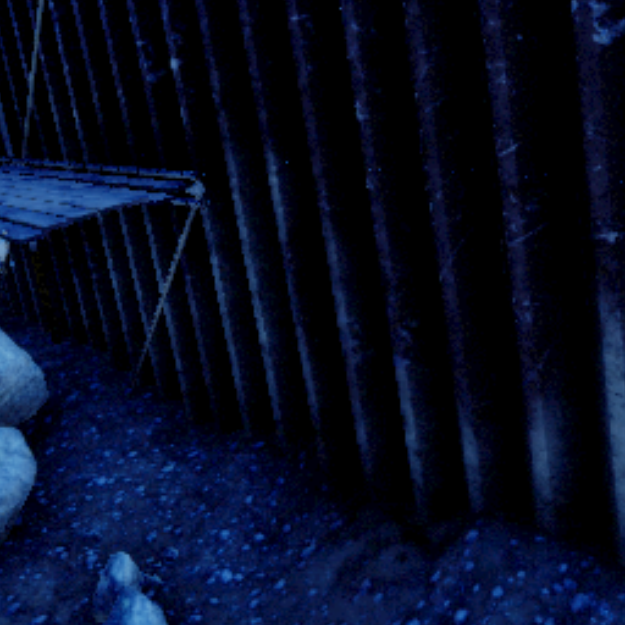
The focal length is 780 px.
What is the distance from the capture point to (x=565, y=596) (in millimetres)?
4198

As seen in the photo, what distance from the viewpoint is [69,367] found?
29.0ft

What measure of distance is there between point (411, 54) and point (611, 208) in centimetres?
135

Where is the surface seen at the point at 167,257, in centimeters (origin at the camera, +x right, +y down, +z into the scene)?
(-129, -54, 711)

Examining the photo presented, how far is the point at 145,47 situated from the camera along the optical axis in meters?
6.08

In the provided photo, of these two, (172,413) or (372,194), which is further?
(172,413)

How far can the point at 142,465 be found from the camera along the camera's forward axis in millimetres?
7249

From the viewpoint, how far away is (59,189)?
21.5ft

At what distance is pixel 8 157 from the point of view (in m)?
8.81

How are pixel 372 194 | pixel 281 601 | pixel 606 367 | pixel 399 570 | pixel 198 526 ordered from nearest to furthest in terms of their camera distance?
1. pixel 606 367
2. pixel 372 194
3. pixel 399 570
4. pixel 281 601
5. pixel 198 526

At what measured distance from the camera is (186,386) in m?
7.58

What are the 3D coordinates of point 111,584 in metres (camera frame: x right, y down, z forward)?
(-1.30, 1.72, 5.60)

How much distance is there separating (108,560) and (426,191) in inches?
131

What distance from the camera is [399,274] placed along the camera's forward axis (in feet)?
15.6

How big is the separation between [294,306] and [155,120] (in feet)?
6.60

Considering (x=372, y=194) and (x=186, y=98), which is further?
(x=186, y=98)

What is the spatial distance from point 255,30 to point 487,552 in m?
3.47

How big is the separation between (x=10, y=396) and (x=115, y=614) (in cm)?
318

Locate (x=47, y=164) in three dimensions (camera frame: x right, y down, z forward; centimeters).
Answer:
(-270, -156, 802)

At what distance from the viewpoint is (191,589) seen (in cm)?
578

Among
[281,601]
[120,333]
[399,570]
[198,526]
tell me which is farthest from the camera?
[120,333]

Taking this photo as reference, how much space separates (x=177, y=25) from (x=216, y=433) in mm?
3648

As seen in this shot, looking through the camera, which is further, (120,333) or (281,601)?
(120,333)
